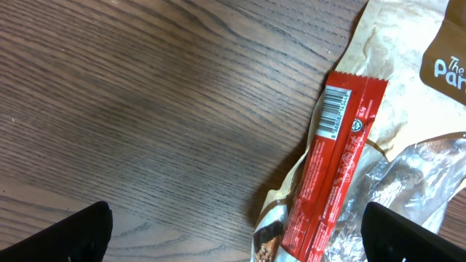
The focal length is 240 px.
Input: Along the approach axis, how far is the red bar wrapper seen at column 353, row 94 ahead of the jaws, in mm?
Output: 70
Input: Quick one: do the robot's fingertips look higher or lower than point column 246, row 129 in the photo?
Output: lower
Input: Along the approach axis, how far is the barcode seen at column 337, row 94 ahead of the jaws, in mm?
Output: 74
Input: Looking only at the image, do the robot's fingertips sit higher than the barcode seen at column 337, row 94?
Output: no
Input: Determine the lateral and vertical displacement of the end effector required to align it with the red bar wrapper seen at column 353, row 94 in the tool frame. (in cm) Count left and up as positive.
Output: [-7.4, 2.9]
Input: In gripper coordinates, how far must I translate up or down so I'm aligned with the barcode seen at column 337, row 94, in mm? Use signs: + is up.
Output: 27
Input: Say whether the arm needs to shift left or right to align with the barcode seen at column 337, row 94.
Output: right
